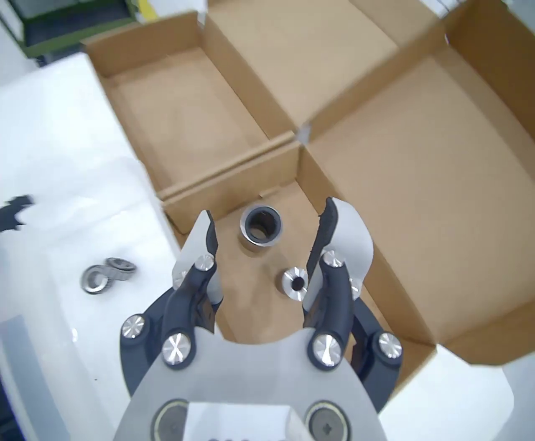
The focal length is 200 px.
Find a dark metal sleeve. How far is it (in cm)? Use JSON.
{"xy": [261, 228], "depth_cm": 26.4}
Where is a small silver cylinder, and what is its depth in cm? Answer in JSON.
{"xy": [295, 283], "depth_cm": 23.7}
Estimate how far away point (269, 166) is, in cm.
27.4
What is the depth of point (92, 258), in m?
0.27
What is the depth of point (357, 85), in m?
0.21
